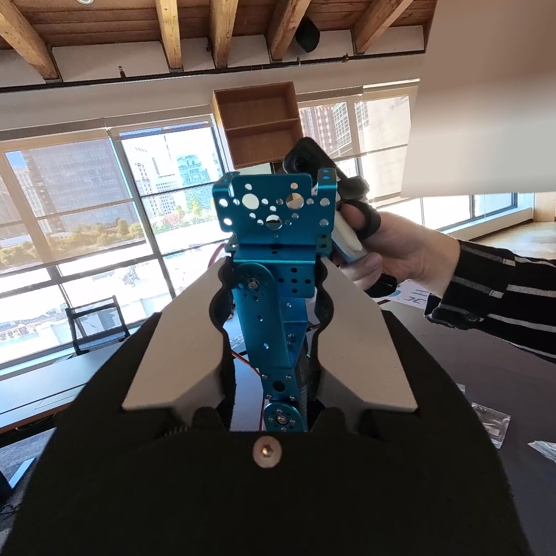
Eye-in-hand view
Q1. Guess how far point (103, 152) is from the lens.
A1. 2.97m

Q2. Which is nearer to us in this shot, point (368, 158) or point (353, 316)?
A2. Point (353, 316)

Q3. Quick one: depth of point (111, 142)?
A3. 2.96m

